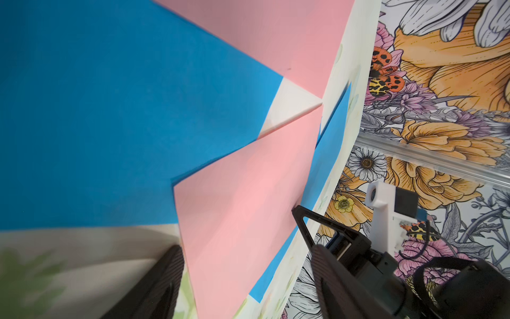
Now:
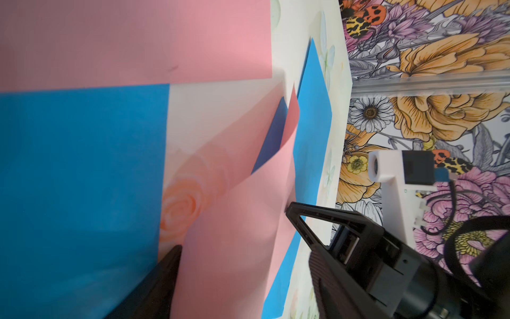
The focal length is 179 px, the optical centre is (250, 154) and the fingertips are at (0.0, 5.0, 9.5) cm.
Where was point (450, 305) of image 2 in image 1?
[412, 315]
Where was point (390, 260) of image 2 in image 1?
[373, 262]
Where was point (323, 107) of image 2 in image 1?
[337, 139]
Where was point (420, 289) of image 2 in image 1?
[389, 300]
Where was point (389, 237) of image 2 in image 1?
[374, 251]
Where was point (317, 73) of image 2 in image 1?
[344, 110]
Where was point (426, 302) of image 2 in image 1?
[392, 310]
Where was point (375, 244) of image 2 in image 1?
[363, 252]
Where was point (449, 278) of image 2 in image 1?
[414, 297]
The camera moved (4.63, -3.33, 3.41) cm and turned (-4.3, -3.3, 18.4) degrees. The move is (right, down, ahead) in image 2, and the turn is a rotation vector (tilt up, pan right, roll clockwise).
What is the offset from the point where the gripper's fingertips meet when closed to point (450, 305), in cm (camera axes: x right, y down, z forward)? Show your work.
In image 1: (412, 315)
Lens distortion: small
Without the rotation = (412, 315) rotated by (4.3, 3.3, -18.4) degrees = (464, 242)
Parallax in y = 242 - 305 = -63 px
Pixels from centre = 242 - 154 = 88 px
Depth = (focal length * move down - pixels from centre * move ahead) / parallax = (179 * (-3.33) - 88 * 3.41) / (-63) = (-596.07 - 300.08) / (-63) = -896.15 / (-63) = 14.2 cm
Right of the camera ≈ 15.9 cm
Down from the camera ≈ 11.2 cm
From the fingertips = (right, down, depth) - fingertips = (15.9, 11.2, 14.2) - (0.0, 5.0, 9.5) = (15.9, 6.2, 4.7) cm
Would closing now pinch that exact spot? no
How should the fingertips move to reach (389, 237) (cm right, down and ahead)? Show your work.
In image 1: (374, 251)
Lens distortion: small
Without the rotation = (374, 251) rotated by (4.3, 3.3, -18.4) degrees = (409, 193)
Parallax in y = 193 - 237 = -44 px
Pixels from centre = 193 - 154 = 39 px
Depth = (focal length * move down - pixels from centre * move ahead) / parallax = (179 * (-3.33) - 39 * 3.41) / (-44) = (-596.07 - 132.99) / (-44) = -729.06 / (-44) = 16.6 cm
Right of the camera ≈ 13.0 cm
Down from the camera ≈ 7.3 cm
From the fingertips = (right, down, depth) - fingertips = (13.0, 7.3, 16.6) - (0.0, 5.0, 9.5) = (13.0, 2.3, 7.1) cm
Would closing now pinch that exact spot? no
